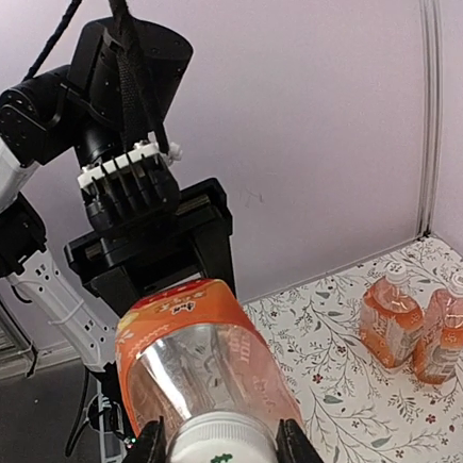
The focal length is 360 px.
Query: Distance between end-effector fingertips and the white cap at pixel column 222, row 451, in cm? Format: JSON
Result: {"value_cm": 1.9}
